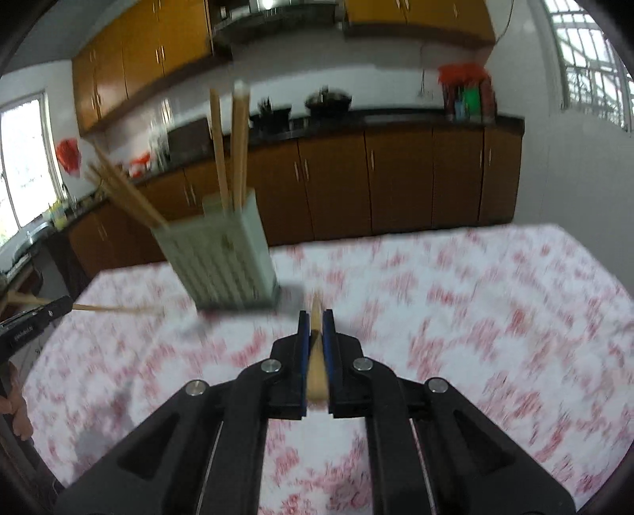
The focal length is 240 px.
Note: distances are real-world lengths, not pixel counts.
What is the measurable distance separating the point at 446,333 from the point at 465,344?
0.027 m

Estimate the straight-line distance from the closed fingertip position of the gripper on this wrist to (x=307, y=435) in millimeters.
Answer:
124

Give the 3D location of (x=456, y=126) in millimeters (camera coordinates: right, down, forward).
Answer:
(844, -793, 1122)

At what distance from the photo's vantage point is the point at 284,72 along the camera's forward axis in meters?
1.449

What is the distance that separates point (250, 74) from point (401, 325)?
6.637ft

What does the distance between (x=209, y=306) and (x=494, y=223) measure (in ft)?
6.230

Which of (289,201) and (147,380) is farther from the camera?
(289,201)

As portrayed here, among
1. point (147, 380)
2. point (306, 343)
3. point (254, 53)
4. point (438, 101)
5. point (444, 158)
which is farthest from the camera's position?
point (438, 101)

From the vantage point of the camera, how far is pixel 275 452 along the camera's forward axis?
15.8 centimetres

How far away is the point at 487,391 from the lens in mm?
162

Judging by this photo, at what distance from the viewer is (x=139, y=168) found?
170.3 centimetres

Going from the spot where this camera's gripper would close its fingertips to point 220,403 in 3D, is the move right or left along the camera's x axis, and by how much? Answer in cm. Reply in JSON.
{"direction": "left", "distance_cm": 3.1}

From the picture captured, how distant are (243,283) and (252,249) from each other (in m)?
0.053

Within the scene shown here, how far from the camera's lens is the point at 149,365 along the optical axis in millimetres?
246

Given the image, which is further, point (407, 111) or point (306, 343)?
point (407, 111)

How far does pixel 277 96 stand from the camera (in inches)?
61.37

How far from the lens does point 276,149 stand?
128.9 centimetres

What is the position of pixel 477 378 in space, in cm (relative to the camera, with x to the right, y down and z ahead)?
(15.8, 11.7, 17.8)

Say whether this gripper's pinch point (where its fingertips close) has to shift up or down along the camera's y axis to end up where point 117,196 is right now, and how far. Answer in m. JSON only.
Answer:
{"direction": "up", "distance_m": 0.107}

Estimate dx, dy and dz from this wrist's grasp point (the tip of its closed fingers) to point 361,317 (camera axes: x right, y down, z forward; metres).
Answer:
(0.054, 0.034, 0.153)

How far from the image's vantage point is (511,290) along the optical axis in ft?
0.847

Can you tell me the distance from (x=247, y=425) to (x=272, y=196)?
1478 millimetres

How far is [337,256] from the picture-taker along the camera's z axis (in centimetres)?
39.7

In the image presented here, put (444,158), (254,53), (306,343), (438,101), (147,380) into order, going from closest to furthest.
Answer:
(306,343)
(147,380)
(444,158)
(254,53)
(438,101)

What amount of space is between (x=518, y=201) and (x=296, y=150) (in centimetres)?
163.0

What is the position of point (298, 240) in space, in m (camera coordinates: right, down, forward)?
(-0.109, -0.118, 1.610)

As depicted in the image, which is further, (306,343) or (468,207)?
(468,207)
